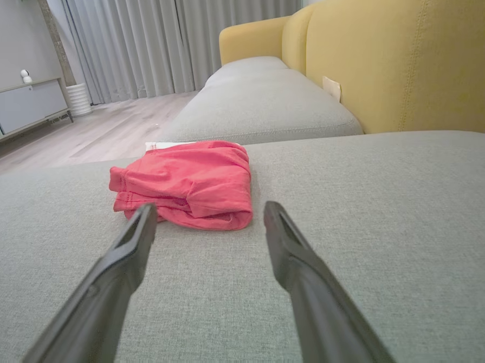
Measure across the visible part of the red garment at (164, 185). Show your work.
Physical size ≈ 15.2 cm
Opposite edges: (109, 185), (250, 185)
Size in the image = 250 - 109 = 141 px
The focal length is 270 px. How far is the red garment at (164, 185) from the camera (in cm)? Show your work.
Depth = focal length × physical size / size in the image = 270 × 15.2 / 141 = 29.1 cm
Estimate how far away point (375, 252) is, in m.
0.218
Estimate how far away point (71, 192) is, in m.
0.403
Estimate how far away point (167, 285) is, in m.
0.224
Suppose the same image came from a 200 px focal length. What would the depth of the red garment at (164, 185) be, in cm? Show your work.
Depth = focal length × physical size / size in the image = 200 × 15.2 / 141 = 21.6 cm
